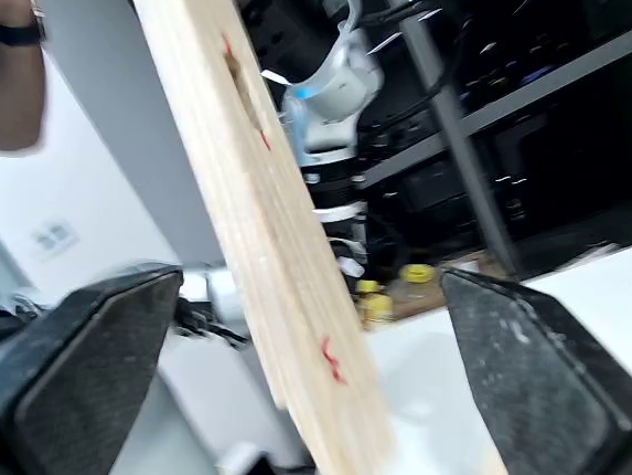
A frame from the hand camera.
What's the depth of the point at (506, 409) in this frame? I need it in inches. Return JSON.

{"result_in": 2.6}

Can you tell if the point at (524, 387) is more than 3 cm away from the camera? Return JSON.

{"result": true}

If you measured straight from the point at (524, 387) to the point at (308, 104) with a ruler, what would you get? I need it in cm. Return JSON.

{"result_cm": 25.2}

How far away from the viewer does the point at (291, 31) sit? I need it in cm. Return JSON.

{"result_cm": 20.6}

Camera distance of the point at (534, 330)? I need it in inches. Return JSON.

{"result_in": 2.4}

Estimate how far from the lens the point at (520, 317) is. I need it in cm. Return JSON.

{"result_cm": 6.3}

